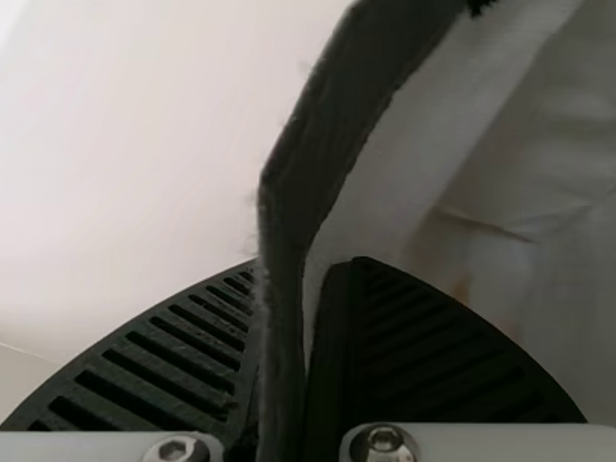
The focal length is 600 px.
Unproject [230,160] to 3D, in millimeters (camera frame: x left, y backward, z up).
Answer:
(58, -458, 53)

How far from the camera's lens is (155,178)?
0.472 meters

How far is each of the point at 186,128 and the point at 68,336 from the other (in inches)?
12.21

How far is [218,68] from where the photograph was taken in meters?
0.398

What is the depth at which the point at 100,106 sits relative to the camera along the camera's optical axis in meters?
0.422

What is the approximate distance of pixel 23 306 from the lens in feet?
1.947

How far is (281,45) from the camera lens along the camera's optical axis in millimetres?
385

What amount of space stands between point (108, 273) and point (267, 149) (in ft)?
0.694

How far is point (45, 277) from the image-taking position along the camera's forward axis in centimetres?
56.0

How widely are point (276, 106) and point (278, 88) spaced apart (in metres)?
0.015

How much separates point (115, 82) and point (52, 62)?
3.9 cm

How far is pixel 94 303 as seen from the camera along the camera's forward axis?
592 mm

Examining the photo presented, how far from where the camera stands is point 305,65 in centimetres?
39.7

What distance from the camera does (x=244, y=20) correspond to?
372 millimetres

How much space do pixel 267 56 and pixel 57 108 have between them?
0.152 m

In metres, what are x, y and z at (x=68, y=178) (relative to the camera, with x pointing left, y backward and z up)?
(0.183, -0.472, 0.040)

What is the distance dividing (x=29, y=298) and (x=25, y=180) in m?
0.160

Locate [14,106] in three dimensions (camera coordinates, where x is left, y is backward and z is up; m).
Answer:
(0.199, -0.421, 0.085)
